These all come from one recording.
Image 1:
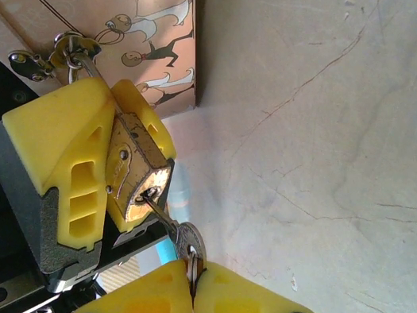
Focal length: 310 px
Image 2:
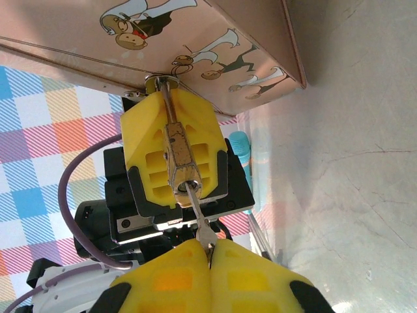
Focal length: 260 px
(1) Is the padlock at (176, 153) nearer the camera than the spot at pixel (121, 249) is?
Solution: Yes.
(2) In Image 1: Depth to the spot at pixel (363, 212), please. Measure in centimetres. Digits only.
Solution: 10.9
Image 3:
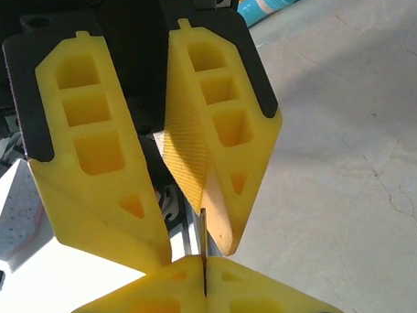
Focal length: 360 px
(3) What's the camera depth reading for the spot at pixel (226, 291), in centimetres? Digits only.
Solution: 7.4
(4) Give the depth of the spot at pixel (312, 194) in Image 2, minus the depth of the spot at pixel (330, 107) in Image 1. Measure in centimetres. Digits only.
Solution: 13.8
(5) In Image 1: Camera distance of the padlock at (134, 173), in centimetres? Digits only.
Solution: 9.8
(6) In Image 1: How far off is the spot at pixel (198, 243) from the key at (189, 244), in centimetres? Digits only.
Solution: 0.4
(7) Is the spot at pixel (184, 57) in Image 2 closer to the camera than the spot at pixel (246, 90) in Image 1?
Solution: Yes.
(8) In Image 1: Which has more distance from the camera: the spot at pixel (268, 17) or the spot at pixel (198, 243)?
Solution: spot at pixel (268, 17)
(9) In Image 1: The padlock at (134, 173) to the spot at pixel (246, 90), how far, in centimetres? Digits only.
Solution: 8.9
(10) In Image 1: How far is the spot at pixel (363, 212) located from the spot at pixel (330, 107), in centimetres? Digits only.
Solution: 3.8
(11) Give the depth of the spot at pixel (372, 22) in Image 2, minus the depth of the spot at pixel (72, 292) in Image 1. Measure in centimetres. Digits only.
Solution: -3.3
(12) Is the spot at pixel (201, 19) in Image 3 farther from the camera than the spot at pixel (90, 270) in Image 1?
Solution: No.
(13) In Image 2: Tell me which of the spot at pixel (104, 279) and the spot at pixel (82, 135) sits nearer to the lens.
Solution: spot at pixel (104, 279)
